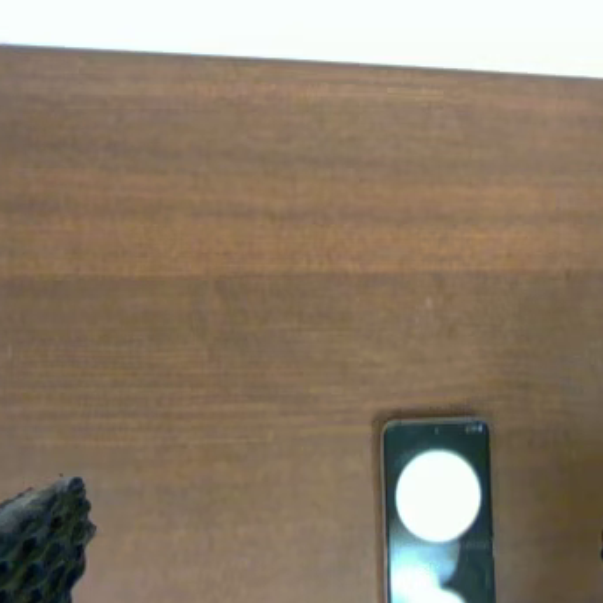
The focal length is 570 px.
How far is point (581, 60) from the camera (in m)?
0.40
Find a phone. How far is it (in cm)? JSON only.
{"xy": [439, 563], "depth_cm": 35.9}
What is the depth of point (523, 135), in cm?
41.2
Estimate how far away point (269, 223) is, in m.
0.37
